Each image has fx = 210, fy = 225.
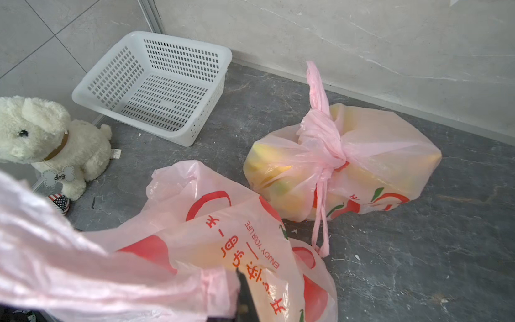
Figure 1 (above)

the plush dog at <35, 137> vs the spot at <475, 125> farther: the spot at <475, 125>
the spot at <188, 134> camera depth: 452mm
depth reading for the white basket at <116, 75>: 551mm
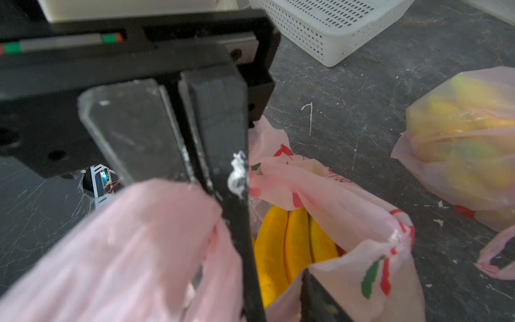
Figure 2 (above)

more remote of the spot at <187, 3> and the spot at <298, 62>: the spot at <298, 62>
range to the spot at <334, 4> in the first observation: 442mm
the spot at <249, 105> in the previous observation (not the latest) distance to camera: 557mm
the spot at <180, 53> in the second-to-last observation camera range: 551mm
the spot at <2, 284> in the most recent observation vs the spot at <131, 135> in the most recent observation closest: the spot at <131, 135> in the most recent observation
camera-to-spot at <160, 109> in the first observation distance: 559mm
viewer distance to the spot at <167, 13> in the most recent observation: 69mm
